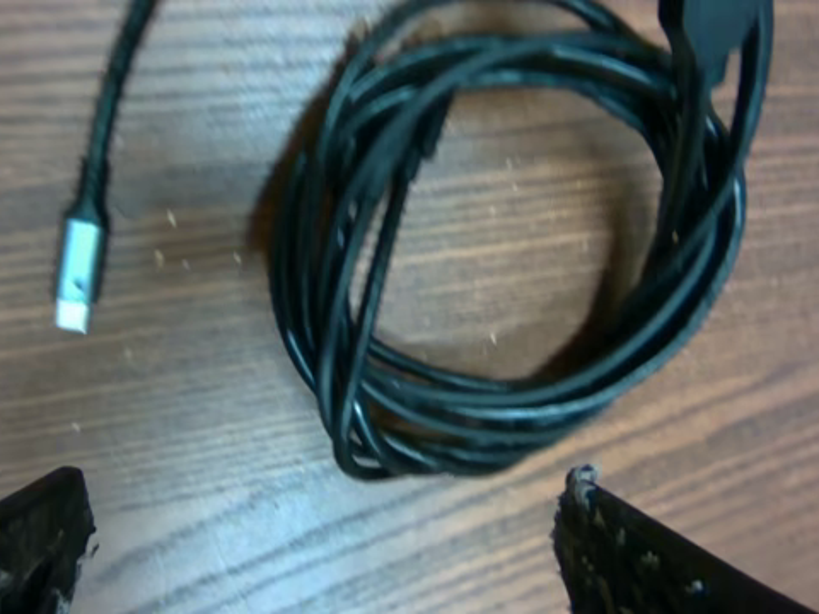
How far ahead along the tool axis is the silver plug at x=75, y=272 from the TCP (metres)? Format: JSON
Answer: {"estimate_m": 0.057}
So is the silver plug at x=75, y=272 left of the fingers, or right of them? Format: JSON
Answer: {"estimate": "left"}
